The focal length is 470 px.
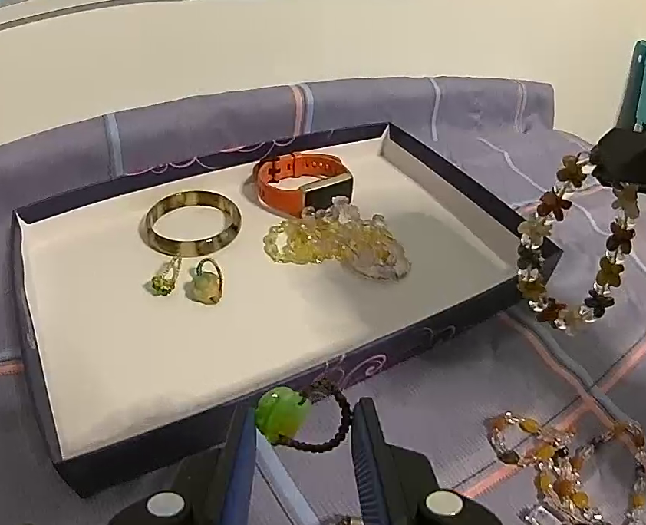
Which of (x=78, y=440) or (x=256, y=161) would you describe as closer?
(x=78, y=440)

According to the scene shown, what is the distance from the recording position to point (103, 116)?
336 millimetres

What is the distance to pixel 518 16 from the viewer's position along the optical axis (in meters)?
0.513

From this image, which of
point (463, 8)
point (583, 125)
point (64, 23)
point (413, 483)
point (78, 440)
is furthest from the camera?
point (583, 125)

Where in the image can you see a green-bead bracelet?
(296,416)

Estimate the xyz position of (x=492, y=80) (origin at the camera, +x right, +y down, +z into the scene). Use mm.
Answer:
(217, -234, 543)

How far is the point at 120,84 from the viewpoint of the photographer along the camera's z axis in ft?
1.091

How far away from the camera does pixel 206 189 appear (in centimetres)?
32.2

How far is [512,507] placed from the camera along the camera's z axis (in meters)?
0.174

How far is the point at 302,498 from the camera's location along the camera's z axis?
173mm

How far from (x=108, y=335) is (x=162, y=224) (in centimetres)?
9.6

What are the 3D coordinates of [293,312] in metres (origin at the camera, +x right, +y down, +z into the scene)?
(-0.016, 0.027, 0.251)

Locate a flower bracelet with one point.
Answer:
[575, 262]

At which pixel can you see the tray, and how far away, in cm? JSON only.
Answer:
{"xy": [376, 361], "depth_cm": 21.4}

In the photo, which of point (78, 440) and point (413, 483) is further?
point (78, 440)

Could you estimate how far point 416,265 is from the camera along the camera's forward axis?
29.3 cm

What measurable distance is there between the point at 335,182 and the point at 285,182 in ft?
0.177

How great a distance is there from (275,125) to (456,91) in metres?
0.231

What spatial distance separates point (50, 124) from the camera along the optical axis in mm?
316

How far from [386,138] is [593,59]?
1.761ft
